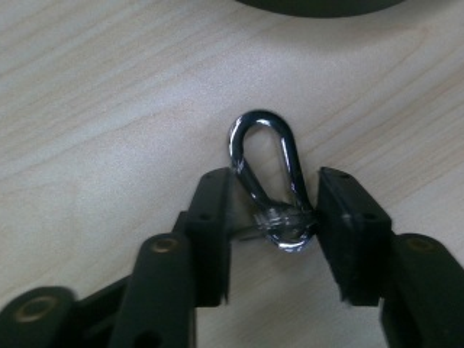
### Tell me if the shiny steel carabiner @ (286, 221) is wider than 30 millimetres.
No

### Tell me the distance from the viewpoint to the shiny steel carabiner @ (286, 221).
9.6 centimetres

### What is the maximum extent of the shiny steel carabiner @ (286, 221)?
5.0 centimetres

